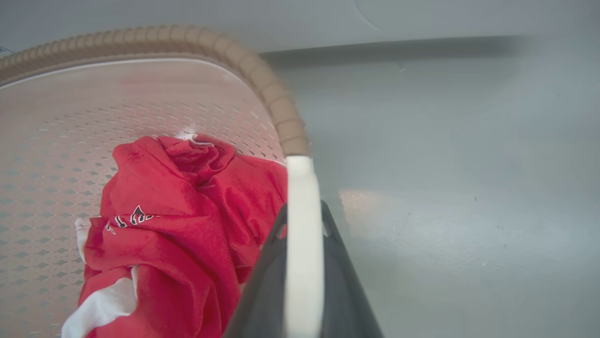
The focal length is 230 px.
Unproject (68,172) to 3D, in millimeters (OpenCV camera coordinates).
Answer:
(-175, -11, 168)

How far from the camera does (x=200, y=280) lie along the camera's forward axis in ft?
0.438

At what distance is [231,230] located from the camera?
0.494ft

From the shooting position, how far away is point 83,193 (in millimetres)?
174

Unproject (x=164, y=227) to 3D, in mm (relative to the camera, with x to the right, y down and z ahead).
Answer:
(-82, 24, 139)

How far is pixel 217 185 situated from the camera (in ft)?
0.507

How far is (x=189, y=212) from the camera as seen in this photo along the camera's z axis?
141mm

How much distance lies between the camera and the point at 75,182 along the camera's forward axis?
0.171 metres

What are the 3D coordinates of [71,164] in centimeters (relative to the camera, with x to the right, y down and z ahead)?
(-17.2, -1.8, 16.8)

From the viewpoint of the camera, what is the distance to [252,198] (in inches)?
5.89

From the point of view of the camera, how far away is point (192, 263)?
0.441 ft

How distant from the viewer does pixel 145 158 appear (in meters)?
0.152
